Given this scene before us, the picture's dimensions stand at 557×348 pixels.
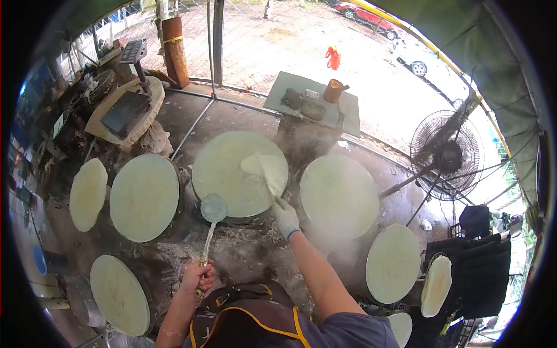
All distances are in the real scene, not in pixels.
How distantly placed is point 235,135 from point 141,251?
36.40 inches

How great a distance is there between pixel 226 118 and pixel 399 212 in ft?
7.43

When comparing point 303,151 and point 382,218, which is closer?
point 303,151

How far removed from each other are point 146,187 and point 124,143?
19.30 inches

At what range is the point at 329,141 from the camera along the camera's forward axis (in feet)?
2.81

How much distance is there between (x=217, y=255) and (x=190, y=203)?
672 millimetres

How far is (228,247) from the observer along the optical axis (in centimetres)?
130.0

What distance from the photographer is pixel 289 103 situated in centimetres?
77.4

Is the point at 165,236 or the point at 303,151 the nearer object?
the point at 165,236

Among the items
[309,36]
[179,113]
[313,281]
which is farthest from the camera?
[179,113]

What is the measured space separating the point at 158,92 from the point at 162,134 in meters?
0.38

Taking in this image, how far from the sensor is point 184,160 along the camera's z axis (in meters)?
1.54

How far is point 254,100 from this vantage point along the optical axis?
6.677ft

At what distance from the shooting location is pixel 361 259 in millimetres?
654

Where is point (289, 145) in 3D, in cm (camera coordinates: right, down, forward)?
(5.4, -17.7, 99.7)

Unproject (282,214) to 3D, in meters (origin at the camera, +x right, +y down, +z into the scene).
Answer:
(0.009, 0.125, 0.579)

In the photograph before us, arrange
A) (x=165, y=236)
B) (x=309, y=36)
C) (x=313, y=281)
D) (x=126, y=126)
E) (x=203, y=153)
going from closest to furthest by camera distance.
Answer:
(x=313, y=281) → (x=165, y=236) → (x=203, y=153) → (x=126, y=126) → (x=309, y=36)

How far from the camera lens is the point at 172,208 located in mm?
588

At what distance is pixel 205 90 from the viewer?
2062mm

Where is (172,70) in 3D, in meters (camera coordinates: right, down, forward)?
(-1.597, -1.569, 1.932)

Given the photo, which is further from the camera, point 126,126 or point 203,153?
point 126,126

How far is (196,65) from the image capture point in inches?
92.14

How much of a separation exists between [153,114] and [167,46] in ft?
5.79
